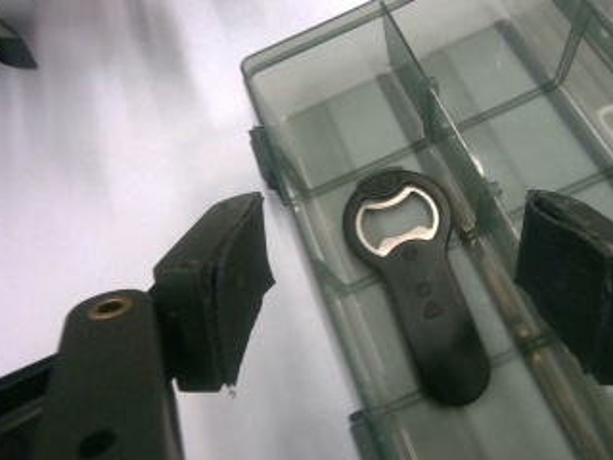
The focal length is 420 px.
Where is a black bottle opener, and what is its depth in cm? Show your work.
Location: (407, 257)
Edge pixels: (384, 173), (443, 404)
Apparent span = √((443 − 384)² + (404 − 173)²) = 238 px
Physical span ≈ 9.5 cm
Depth = focal length × physical span / apparent span = 420 × 9.5 / 238 = 16.8 cm
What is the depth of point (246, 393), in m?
0.168
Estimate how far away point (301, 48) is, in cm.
17.5
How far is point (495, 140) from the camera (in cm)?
18.4
